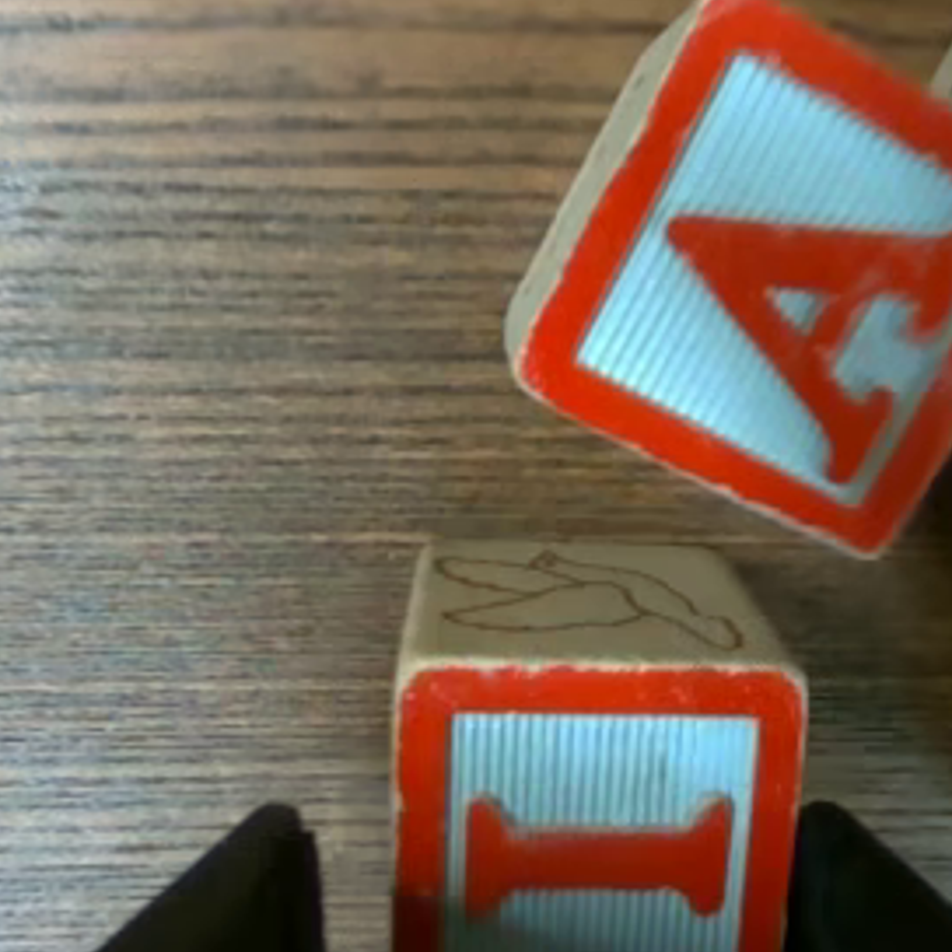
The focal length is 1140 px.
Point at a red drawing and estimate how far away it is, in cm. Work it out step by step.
Location: (512, 859)
Edges: (467, 857), (726, 857)
Size in pixels = 726 − 467 = 259 px
Real size ≈ 1.9 cm
Distance = focal length × real size / size in pixels = 1140 × 1.9 / 259 = 8.4 cm
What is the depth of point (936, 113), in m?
0.073
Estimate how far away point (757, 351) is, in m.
0.076
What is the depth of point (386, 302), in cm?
10.3
